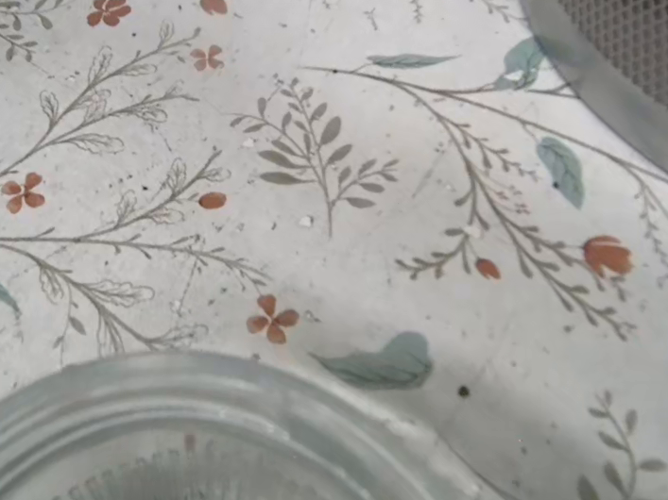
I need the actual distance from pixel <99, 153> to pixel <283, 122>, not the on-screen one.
roughly 2.3 inches
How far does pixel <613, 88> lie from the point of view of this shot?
roughly 8.0 inches
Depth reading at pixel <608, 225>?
roughly 7.6 inches
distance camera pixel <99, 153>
roughly 7.4 inches
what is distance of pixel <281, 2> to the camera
roughly 9.1 inches
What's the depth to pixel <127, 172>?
roughly 7.3 inches
